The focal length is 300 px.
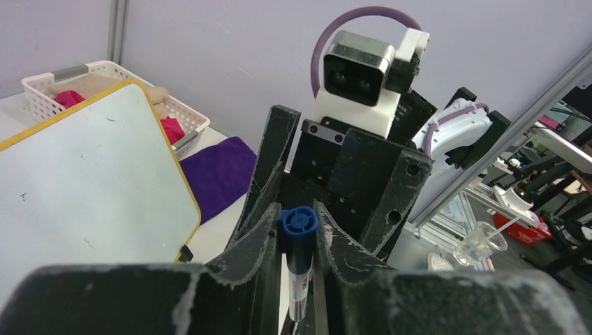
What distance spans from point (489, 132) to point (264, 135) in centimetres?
41.0

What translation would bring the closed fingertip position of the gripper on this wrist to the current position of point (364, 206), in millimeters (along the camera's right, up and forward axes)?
(47, -9, 68)

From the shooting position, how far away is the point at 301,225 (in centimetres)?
11.4

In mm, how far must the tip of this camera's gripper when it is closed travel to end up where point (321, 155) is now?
91

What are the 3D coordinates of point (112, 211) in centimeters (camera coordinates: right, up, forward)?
(-23.7, -5.4, 37.7)

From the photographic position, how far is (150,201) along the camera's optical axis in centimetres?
44.2

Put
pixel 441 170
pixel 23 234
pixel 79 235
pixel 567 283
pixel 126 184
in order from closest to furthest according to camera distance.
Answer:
1. pixel 23 234
2. pixel 79 235
3. pixel 126 184
4. pixel 441 170
5. pixel 567 283

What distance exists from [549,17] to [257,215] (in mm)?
746

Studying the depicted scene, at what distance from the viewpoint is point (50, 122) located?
308 mm

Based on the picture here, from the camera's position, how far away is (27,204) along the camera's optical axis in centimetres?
28.5

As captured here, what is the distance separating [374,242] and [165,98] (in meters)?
0.66

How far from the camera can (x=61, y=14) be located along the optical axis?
653mm

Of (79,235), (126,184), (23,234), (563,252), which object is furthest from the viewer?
(563,252)

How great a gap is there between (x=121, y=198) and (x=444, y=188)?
0.79 m

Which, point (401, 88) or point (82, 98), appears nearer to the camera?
point (401, 88)

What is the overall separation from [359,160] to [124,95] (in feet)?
1.13

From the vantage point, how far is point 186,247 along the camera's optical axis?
0.52m

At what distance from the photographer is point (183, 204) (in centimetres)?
51.7

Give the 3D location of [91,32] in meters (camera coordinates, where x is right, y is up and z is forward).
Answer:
(-0.528, 0.344, 0.753)

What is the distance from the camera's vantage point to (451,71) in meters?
0.69

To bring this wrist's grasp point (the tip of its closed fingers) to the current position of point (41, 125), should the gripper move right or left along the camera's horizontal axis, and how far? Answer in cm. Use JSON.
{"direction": "left", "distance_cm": 25.8}

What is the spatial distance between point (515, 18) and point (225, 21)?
2.122 feet

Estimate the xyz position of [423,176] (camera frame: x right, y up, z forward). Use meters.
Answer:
(0.077, -0.005, 0.190)

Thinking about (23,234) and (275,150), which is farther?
(23,234)

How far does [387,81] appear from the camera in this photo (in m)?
0.20

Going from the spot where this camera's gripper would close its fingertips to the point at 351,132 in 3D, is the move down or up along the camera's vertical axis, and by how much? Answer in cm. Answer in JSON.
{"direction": "up", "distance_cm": 4.3}
